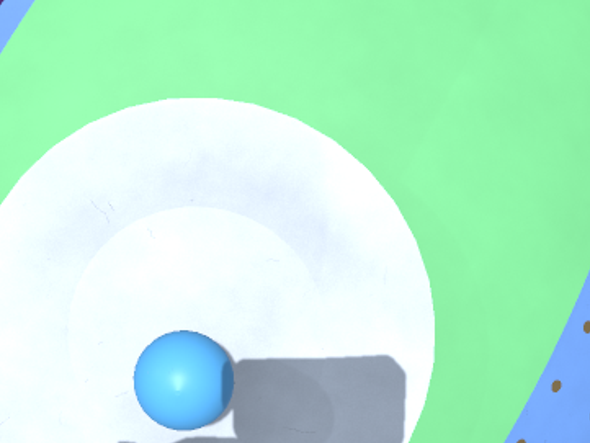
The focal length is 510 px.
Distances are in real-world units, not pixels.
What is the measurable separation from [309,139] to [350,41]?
68 millimetres

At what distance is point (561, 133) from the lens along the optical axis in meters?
0.259

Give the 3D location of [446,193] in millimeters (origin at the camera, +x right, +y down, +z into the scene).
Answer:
(76, -15, 248)

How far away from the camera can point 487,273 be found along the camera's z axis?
0.810ft

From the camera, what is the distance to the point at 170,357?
0.187 m

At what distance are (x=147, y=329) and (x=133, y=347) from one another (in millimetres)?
11

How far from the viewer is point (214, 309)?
22.7cm

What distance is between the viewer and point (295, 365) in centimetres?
22.9

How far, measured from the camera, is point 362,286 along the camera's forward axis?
0.748 ft

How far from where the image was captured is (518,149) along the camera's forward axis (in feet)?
0.835

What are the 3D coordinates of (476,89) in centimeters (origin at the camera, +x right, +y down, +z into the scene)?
(9.7, -7.1, 25.5)

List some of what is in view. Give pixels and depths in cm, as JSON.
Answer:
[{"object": "plate", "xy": [224, 267], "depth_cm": 22.9}, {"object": "ball", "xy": [183, 380], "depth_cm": 18.2}]

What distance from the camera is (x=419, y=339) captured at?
0.716 ft
